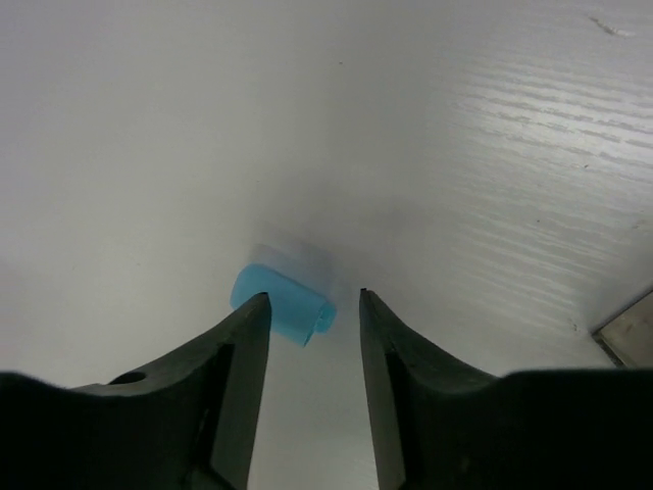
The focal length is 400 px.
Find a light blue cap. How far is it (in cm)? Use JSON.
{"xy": [302, 311], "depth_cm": 16.4}
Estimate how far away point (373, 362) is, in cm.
10.0
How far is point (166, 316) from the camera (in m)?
0.202
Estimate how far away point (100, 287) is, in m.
0.212
